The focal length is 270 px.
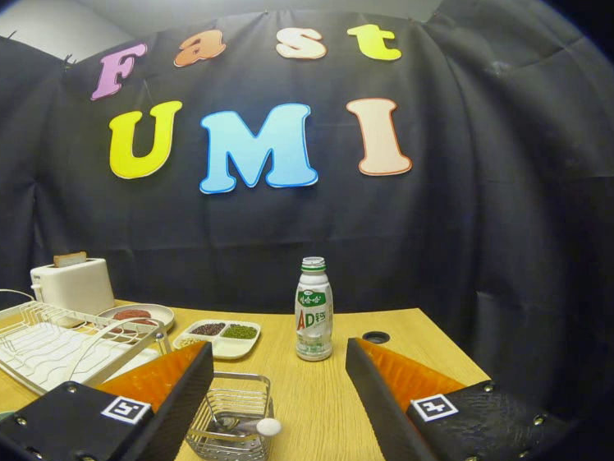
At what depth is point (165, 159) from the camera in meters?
0.74

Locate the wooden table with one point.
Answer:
(326, 443)

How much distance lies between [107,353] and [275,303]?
0.51 m

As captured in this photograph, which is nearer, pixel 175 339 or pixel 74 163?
pixel 175 339

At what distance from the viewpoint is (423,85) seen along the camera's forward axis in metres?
0.74

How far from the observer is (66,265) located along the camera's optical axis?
453 millimetres

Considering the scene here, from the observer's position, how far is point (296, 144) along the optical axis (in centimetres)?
75.0

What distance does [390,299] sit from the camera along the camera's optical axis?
761 mm

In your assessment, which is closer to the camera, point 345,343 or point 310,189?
point 345,343

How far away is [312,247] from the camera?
75.8cm

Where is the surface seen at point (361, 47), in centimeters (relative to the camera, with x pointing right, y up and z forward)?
(21.8, 76.6, 74.5)

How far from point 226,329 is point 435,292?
2.062 ft

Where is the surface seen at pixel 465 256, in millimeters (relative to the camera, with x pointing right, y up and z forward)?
(482, -85, 714)

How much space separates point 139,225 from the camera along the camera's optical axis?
74.8 cm

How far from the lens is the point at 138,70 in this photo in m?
0.73

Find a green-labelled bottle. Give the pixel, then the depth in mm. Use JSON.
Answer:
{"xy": [313, 310], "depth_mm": 397}

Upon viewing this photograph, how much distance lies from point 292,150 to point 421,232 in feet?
1.53

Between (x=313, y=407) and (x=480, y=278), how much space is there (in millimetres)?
659
